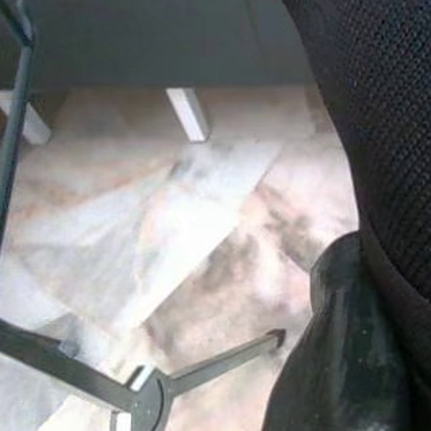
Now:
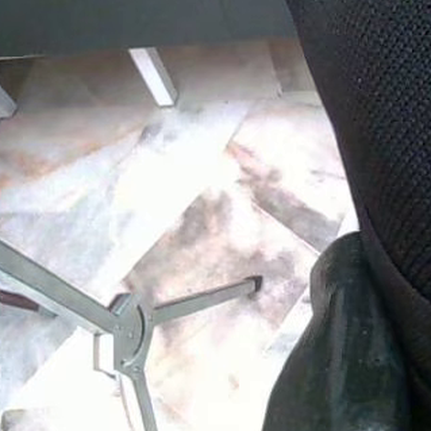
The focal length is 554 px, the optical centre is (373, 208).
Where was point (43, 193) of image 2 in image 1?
[71, 226]
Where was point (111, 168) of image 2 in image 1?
[140, 203]
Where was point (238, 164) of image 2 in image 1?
[266, 207]
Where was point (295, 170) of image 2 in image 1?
[323, 218]
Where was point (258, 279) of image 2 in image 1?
[281, 333]
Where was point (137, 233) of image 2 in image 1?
[161, 274]
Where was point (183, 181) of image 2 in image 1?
[210, 222]
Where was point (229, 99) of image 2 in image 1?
[261, 138]
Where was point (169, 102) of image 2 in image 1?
[201, 137]
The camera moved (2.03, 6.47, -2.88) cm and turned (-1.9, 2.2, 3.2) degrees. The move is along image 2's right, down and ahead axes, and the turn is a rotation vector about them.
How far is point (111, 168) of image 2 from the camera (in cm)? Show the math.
Match in image 1: (140, 203)
Lens distortion: small
With the camera's turn undone = (140, 203) rotated by (1.9, -2.2, -3.2) degrees = (114, 198)
Parallax in y = 198 - 168 = 30 px
Pixels from centre = 198 - 208 = -10 px
Depth = (focal length × move down - pixels from centre × move ahead) / parallax = (554 × 6.47 - (-10) × (-2.88)) / 30 = (3584.38 - 28.8) / 30 = 3555.58 / 30 = 118.5 cm
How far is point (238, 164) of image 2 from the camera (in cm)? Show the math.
Match in image 1: (266, 207)
Lens distortion: small
With the camera's turn undone = (266, 207) rotated by (1.9, -2.2, -3.2) degrees = (243, 195)
Parallax in y = 195 - 164 = 31 px
Pixels from centre = 195 - 208 = -13 px
Depth = (focal length × move down - pixels from centre × move ahead) / parallax = (554 × 6.47 - (-13) × (-2.88)) / 31 = (3584.38 - 37.44) / 31 = 3546.94 / 31 = 114.4 cm
